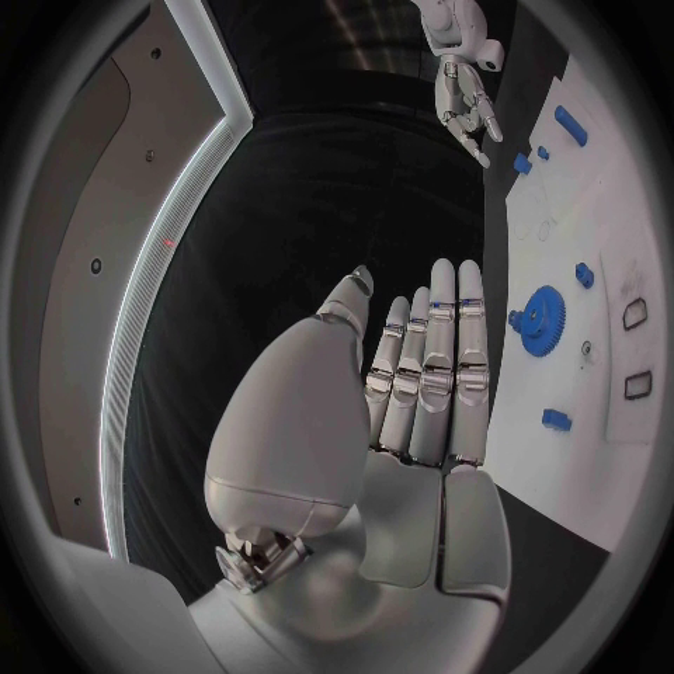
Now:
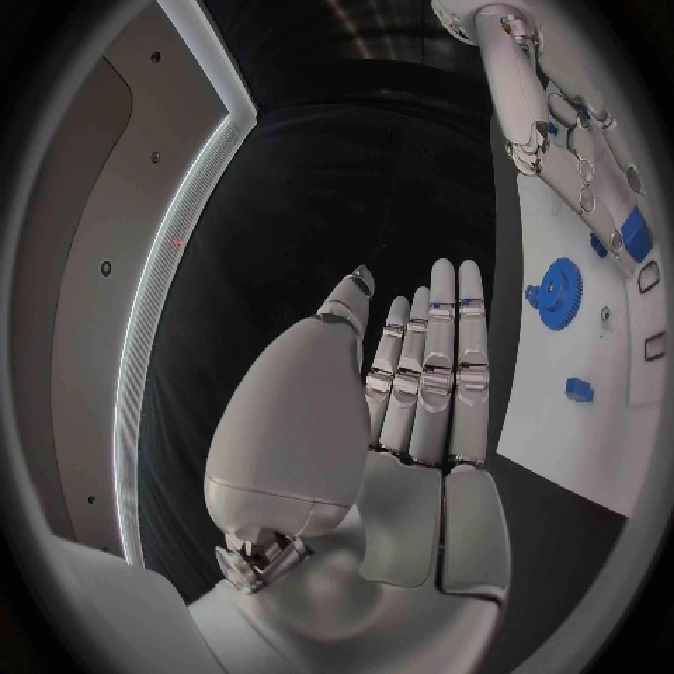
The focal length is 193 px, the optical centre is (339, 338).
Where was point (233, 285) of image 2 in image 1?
[223, 291]
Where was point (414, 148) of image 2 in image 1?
[407, 162]
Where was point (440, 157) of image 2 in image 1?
[432, 173]
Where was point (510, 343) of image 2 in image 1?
[492, 363]
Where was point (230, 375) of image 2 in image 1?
[218, 381]
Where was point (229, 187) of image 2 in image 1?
[222, 190]
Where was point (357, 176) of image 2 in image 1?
[349, 188]
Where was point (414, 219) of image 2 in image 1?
[404, 234]
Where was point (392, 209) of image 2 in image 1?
[382, 223]
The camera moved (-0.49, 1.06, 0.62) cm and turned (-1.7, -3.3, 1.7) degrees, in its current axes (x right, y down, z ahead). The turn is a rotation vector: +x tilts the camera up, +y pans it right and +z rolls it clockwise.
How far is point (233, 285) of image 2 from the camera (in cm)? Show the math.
Same point in image 1: (223, 291)
Lens distortion: too large to triangulate
Estimated depth ≈ 69.4 cm
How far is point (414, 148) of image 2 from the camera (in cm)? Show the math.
Same point in image 1: (407, 162)
Lens distortion: too large to triangulate
Estimated depth ≈ 58.0 cm
